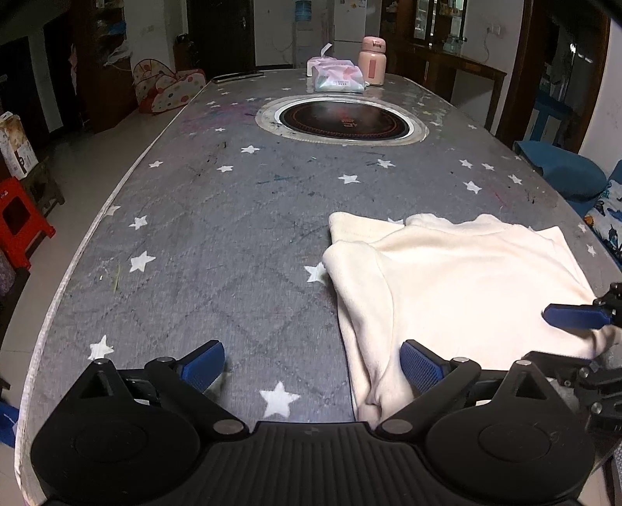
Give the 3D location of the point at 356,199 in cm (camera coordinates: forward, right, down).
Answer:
(28.7, 4.4, -7.6)

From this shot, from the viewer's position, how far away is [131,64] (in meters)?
2.490

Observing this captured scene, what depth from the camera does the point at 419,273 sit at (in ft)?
0.647

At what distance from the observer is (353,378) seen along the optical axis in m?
0.162

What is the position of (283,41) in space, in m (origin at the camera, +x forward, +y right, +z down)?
(3.389, -0.460, -3.606)

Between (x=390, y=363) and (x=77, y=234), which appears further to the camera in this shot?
(x=77, y=234)

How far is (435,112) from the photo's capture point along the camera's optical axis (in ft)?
1.804

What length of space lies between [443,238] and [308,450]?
210mm

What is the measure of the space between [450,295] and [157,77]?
13.789 ft

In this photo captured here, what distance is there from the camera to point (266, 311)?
0.197 m

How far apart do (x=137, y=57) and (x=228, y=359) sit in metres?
4.342

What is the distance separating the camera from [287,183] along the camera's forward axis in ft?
0.997

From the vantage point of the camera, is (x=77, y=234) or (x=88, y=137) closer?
(x=77, y=234)

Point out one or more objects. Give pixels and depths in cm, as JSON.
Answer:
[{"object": "star-printed bench", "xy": [217, 241], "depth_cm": 24.3}, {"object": "pink bottle", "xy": [373, 60], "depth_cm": 62.3}, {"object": "round inset cooktop", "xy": [341, 121], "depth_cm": 46.0}, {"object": "tissue pack", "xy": [337, 77], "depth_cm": 57.2}]

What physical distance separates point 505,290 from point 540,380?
139 millimetres

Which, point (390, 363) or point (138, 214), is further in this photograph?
point (138, 214)

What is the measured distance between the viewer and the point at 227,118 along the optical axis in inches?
18.36

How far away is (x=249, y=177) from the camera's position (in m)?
0.314
